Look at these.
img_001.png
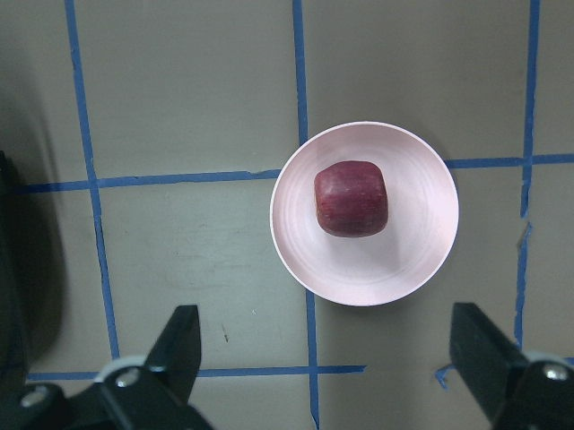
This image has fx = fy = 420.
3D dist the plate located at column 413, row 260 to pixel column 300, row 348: 17.0 cm
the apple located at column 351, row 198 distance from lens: 38.0 cm
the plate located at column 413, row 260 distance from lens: 46.2 cm
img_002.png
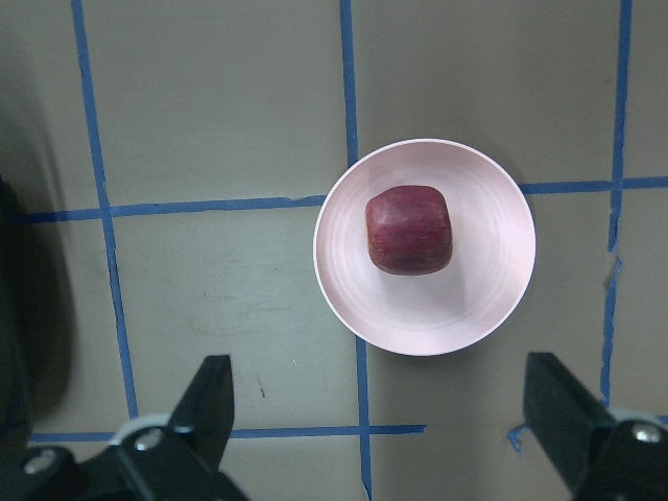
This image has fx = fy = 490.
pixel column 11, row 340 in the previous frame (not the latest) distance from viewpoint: 45.4 cm
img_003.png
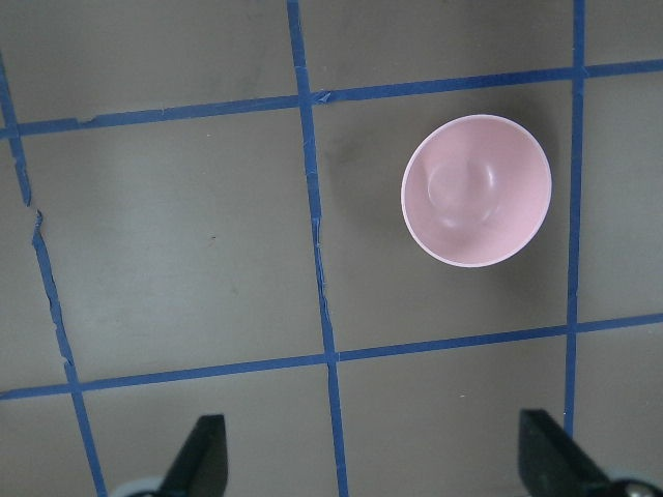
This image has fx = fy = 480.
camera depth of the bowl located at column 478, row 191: 42.4 cm
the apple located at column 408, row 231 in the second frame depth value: 37.6 cm
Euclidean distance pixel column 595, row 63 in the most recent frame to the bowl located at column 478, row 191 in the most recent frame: 14.5 cm
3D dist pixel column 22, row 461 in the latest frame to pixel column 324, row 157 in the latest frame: 41.5 cm
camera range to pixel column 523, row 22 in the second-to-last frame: 42.3 cm
